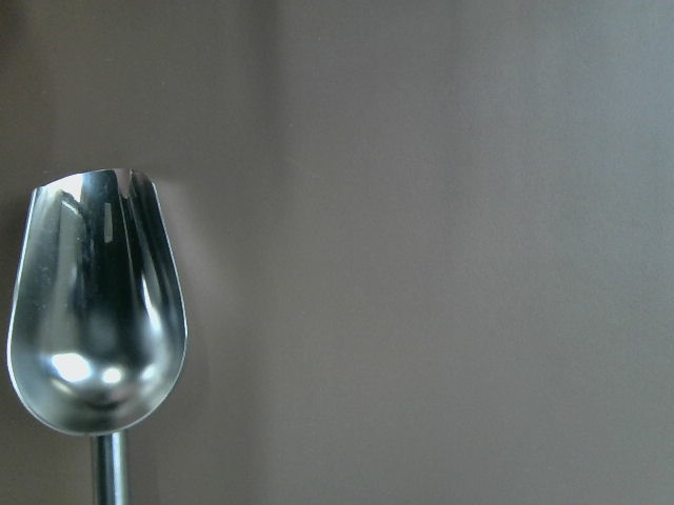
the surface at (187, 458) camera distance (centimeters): 30.6
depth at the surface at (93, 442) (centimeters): 29.2
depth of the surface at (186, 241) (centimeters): 29.6
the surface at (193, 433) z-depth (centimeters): 30.5
